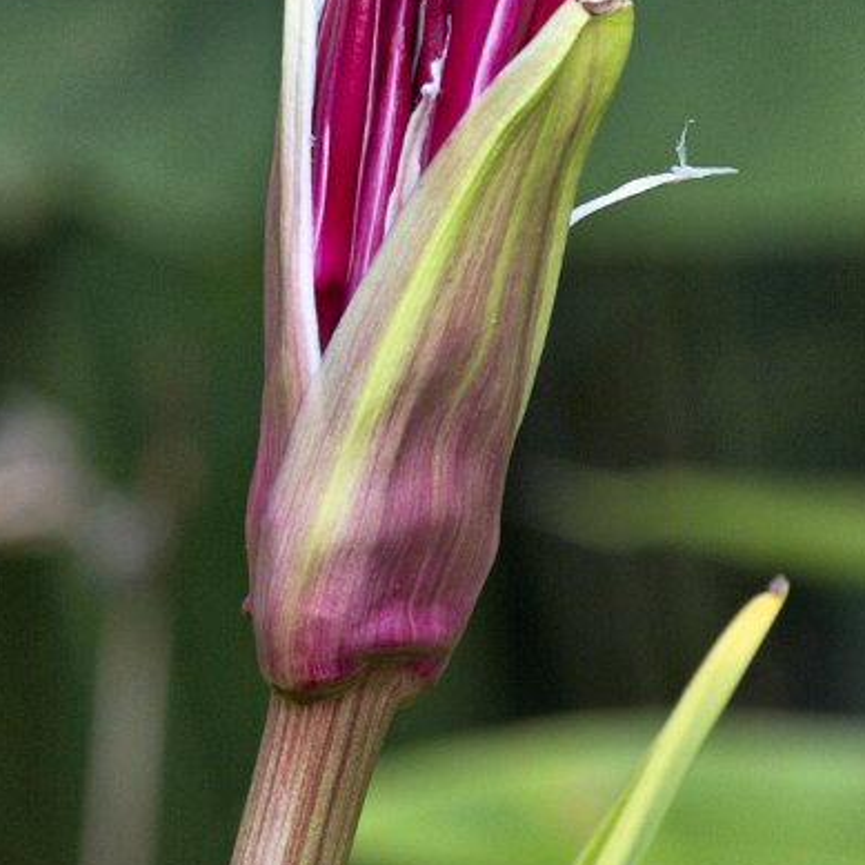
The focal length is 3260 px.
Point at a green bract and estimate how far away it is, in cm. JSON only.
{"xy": [410, 359], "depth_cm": 56.4}
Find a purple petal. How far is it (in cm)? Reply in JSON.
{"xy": [350, 67], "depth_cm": 59.1}
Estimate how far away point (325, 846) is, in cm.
57.3
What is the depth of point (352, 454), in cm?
57.3
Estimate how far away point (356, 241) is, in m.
0.59
